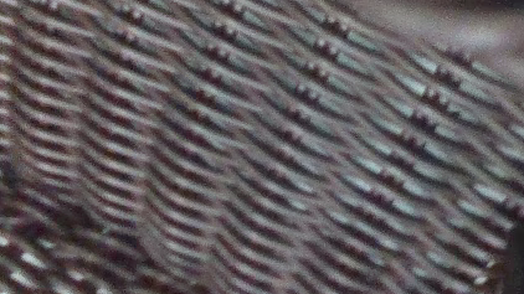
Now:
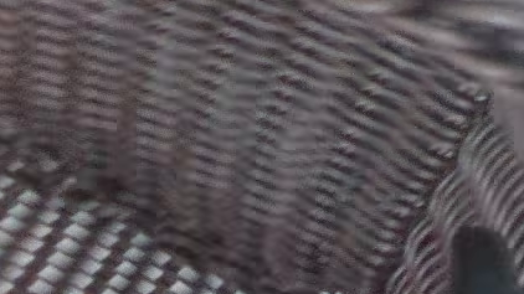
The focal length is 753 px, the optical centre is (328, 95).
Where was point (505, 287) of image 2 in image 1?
on the gripper
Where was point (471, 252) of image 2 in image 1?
on the gripper
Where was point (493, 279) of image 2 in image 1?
on the gripper
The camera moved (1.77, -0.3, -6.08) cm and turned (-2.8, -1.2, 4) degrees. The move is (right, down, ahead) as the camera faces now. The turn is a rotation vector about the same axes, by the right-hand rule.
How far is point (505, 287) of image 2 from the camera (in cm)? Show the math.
Same point in image 1: it moves with the camera, so can't triangulate
Depth by eye: about 10.4 cm
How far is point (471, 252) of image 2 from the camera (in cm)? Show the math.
Same point in image 1: it moves with the camera, so can't triangulate
Depth by eye: about 11.4 cm
